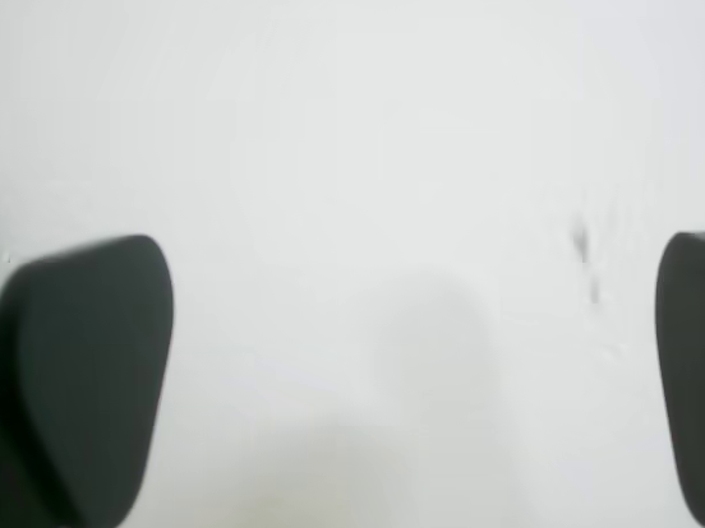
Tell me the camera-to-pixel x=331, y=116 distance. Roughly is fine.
22 cm.
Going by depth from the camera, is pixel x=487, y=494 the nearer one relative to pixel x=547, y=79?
Yep.
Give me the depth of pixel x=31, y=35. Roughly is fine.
28 cm.
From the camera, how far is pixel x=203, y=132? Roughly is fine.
23 cm.
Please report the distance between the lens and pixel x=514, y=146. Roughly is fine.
20 cm.
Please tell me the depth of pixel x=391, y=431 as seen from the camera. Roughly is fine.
18 cm.
